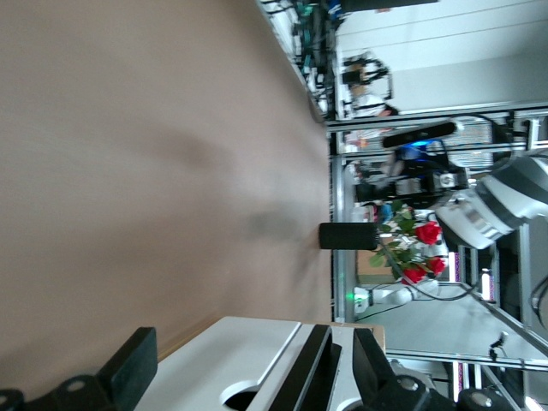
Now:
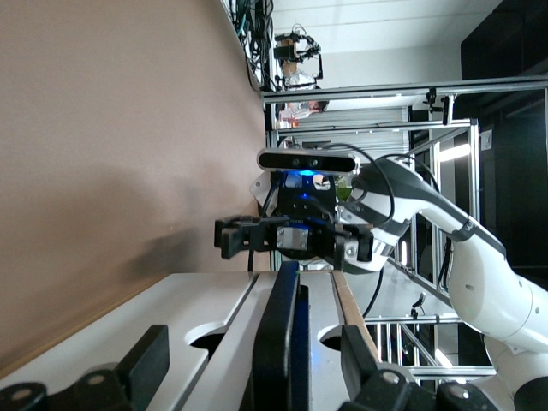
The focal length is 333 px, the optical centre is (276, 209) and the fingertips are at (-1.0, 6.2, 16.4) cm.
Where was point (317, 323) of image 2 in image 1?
[340, 393]
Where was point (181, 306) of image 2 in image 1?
[224, 357]
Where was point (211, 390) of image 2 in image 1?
out of view
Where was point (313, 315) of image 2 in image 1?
[339, 383]
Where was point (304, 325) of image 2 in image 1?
[327, 394]
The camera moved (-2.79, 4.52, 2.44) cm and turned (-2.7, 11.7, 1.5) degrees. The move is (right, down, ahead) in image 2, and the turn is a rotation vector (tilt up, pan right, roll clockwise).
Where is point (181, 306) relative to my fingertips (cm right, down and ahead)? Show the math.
In image 1: (224, 357)
Lens distortion: small
Without the rotation = (224, 357) rotated by (2.7, -11.7, -1.5) degrees = (157, 348)
Disparity in y = 348 - 306 = 42 px
Pixels from centre = 348 - 209 = 139 px
Depth = (focal length · move down - pixels from centre · move ahead) / disparity = (333 · 4.52 - 139 · 2.44) / 42 = (1505.16 - 339.16) / 42 = 1166 / 42 = 27.8 cm
Right of the camera = (x - centre x) · depth / focal length = (181 - 276) · 27.8 / 333 = -7.9 cm
Down from the camera = (y - centre y) · depth / focal length = (306 - 209) · 27.8 / 333 = 8.1 cm
Offset = (right, down, depth) - fingertips = (-7.9, 8.1, 27.8) - (-1.0, 6.2, 16.4) = (-6.9, 1.9, 11.4) cm
Between the fingers? no
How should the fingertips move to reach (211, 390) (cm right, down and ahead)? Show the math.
In image 1: out of view, so can't triangulate
Estimated depth ≈ 15.6 cm
Right of the camera = (x - centre x) · depth / focal length = (211 - 276) · 15.6 / 333 = -3.0 cm
Down from the camera = (y - centre y) · depth / focal length = (390 - 209) · 15.6 / 333 = 8.5 cm
Offset = (right, down, depth) - fingertips = (-3.0, 8.5, 15.6) - (-1.0, 6.2, 16.4) = (-2.0, 2.3, -0.8) cm
Between the fingers? no
